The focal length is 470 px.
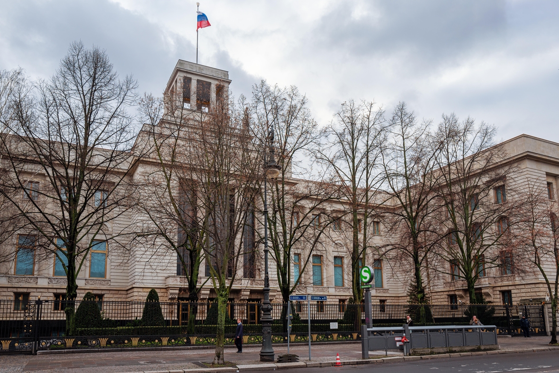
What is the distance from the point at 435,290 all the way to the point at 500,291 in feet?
26.8

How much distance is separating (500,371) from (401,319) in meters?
19.9

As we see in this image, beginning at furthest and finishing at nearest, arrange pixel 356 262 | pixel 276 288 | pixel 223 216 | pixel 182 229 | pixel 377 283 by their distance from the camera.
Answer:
pixel 377 283 > pixel 276 288 > pixel 356 262 > pixel 182 229 > pixel 223 216

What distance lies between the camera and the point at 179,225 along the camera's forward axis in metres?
22.0

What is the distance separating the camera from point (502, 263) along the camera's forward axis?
3347 centimetres

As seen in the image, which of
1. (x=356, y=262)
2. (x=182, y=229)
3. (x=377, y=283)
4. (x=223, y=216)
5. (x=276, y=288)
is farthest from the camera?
(x=377, y=283)

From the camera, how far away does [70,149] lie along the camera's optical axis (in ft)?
75.9

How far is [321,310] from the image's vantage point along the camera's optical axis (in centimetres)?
2866

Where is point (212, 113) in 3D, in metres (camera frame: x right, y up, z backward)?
(-2.85, 3.11, -20.05)

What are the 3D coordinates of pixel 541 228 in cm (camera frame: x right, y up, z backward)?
(1880, -299, -3353)

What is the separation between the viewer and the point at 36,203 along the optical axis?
3136 centimetres

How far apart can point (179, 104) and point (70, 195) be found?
10957 millimetres

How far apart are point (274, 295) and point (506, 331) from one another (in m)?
18.7

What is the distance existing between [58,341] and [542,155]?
127ft

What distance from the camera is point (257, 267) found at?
34500mm

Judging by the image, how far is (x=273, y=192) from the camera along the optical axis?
2925 cm

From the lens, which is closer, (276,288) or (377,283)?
(276,288)

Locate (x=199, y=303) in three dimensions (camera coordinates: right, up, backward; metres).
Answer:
(-4.27, -6.26, -25.03)

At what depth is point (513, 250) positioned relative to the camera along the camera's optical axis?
106ft

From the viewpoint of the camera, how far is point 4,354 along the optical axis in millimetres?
19750

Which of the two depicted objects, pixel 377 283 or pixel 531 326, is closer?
pixel 531 326

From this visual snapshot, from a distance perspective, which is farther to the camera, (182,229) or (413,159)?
(413,159)

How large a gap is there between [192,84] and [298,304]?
22.2 meters
